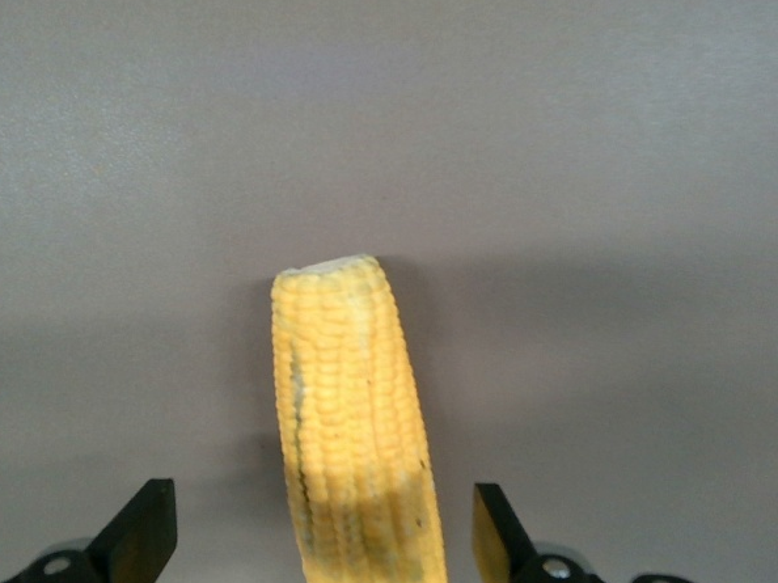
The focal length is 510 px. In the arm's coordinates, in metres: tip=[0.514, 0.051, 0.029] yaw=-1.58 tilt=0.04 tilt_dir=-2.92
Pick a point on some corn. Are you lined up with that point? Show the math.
Corn: pixel (356, 468)
Spot straight below the gripper: (328, 494)
Error right in the image ≈ 0.009 m
Error up in the image ≈ 0.015 m
Image right, in the arm's axes = (cos(yaw), sin(yaw)) = (cos(-1.58), sin(-1.58)) = (-0.009, -1.000)
Image up, in the arm's axes = (-sin(yaw), cos(yaw)) = (1.000, -0.009)
Move = error right × image right + error up × image up = 0.009 × (-0.009, -1.000) + 0.015 × (1.000, -0.009) = (0.015, -0.009) m
Goal = tip + move = (0.514, 0.051) + (0.015, -0.009) = (0.529, 0.042) m
Length of the move = √(0.015² + (-0.009)²) = 0.017 m
Lined up (within 0.02 m)? 0.017 < 0.02, so yes
